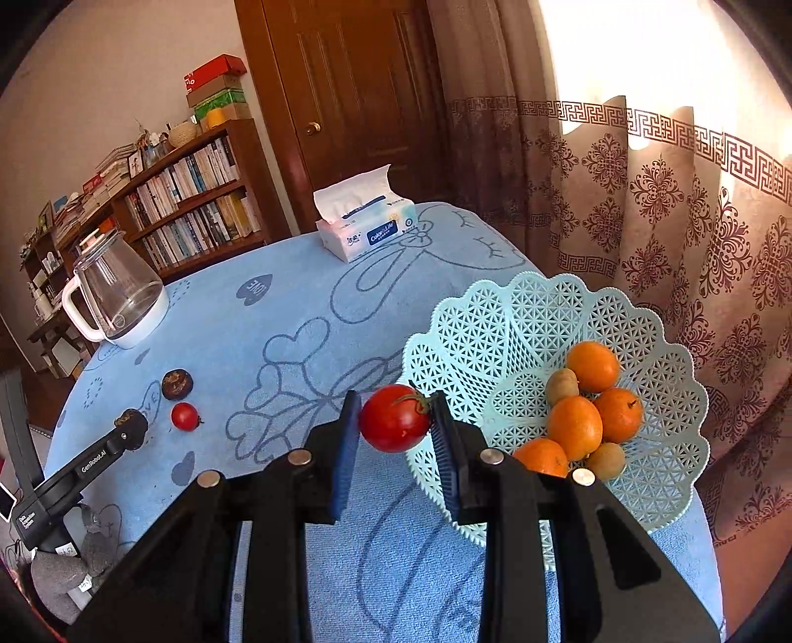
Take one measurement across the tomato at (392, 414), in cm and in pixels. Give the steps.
True size ≈ 2.6 cm
Opposite edges: (387, 385), (400, 452)
Size in the image = √((400 - 387)² + (452 - 385)²) = 68 px
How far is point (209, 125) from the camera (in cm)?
85.6
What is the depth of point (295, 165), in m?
1.214
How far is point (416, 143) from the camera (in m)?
1.178
